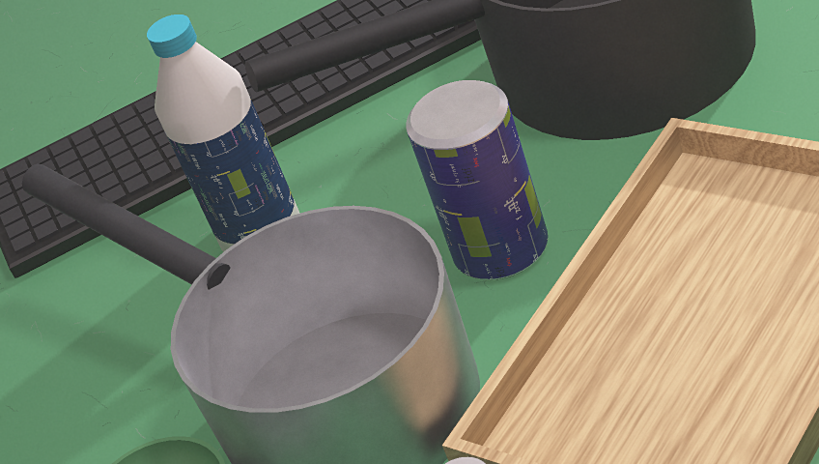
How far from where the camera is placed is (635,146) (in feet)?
3.773

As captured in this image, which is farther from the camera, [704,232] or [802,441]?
[704,232]

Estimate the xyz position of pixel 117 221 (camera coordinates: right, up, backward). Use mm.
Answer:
(-189, 7, -1067)

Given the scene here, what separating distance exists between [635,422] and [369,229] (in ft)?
0.681

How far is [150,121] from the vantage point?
131.2 centimetres

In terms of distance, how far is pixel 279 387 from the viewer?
41.92 inches

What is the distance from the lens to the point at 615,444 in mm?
953

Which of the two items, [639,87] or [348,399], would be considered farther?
[639,87]

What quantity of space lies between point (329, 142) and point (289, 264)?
0.697ft

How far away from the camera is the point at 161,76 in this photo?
3.599 feet

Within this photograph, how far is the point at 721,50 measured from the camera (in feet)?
3.752

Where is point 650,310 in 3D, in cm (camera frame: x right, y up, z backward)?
(14.9, -4.9, -102.4)

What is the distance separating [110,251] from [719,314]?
46.8 centimetres

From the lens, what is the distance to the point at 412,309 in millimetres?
1074

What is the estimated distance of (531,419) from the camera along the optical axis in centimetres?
98.6

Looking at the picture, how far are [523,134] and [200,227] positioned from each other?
0.248 metres

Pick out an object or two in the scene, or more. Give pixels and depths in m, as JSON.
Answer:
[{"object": "bottle", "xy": [216, 135], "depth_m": 1.105}, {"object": "can", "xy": [478, 179], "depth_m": 1.027}]

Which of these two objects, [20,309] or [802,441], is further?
[20,309]
